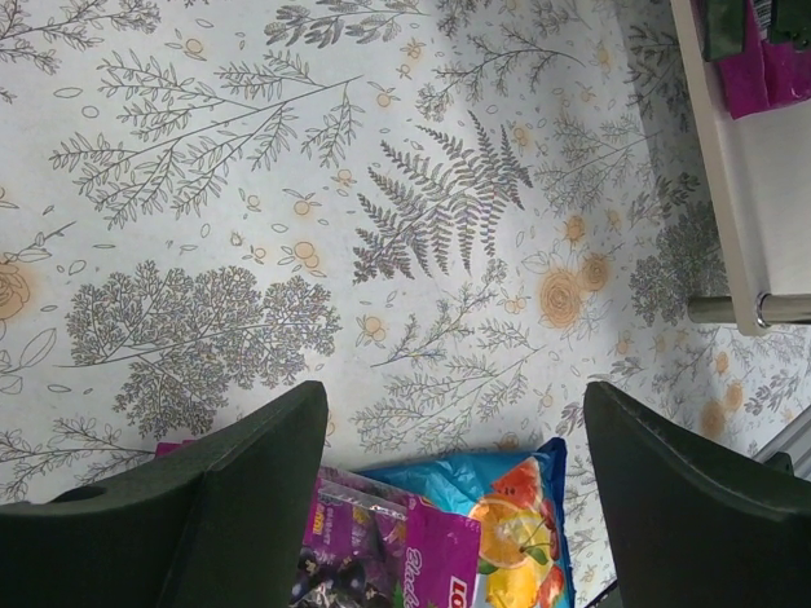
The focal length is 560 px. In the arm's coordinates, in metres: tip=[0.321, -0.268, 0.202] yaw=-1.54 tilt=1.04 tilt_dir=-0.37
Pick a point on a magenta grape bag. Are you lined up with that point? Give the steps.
Magenta grape bag: at (388, 555)
Where the gripper would land if lowered vertically: (272, 362)
Gap right in the image ≈ 0.036 m
Gap up in the image ≈ -0.090 m
Image right, in the arm's axes = (cos(yaw), sin(yaw)) = (cos(-1.54), sin(-1.54)) = (0.031, -1.000)
Image up, in the arm's axes = (-sin(yaw), cos(yaw)) = (1.000, 0.031)
Move = gap right * image right + gap up * image up = 0.036 * (0.031, -1.000) + (-0.090) * (1.000, 0.031) = (-0.089, -0.039) m
New position = tip + move = (0.321, -0.268) + (-0.089, -0.039) = (0.232, -0.307) m
Length of the move = sqrt((-0.089)^2 + (-0.039)^2) = 0.097 m
Lined up (within 0.02 m)? 0.097 >= 0.02, so no
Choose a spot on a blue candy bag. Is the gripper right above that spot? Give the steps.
Blue candy bag: at (502, 488)
Where the gripper would land if lowered vertically: (272, 362)
Gap right in the image ≈ 0.138 m
Gap up in the image ≈ -0.082 m
Image right, in the arm's axes = (cos(yaw), sin(yaw)) = (cos(-1.54), sin(-1.54)) = (0.031, -1.000)
Image up, in the arm's axes = (-sin(yaw), cos(yaw)) = (1.000, 0.031)
Move = gap right * image right + gap up * image up = 0.138 * (0.031, -1.000) + (-0.082) * (1.000, 0.031) = (-0.078, -0.141) m
New position = tip + move = (0.321, -0.268) + (-0.078, -0.141) = (0.243, -0.409) m
Length of the move = sqrt((-0.078)^2 + (-0.141)^2) = 0.161 m
Lined up (within 0.02 m)? 0.161 >= 0.02, so no
